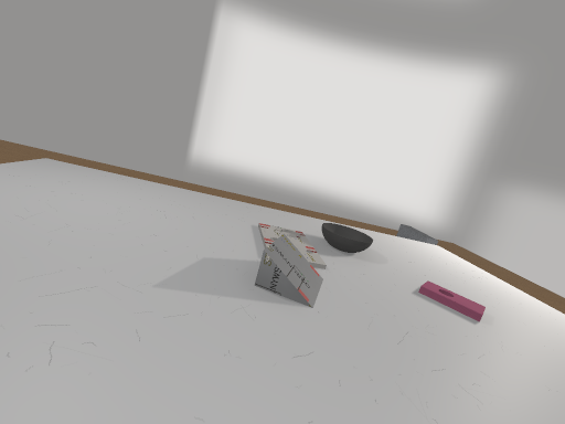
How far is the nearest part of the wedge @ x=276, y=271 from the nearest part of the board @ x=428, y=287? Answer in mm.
193

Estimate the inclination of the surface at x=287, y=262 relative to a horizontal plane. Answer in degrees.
32

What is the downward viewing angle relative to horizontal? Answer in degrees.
12

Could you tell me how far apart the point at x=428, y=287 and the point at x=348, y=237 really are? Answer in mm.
230

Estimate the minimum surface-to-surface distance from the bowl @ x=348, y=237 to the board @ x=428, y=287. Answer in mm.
132

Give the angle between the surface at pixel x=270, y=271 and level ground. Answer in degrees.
89

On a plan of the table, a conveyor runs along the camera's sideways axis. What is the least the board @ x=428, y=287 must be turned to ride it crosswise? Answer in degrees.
53

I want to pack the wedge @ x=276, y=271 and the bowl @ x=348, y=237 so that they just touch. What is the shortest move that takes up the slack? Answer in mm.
165

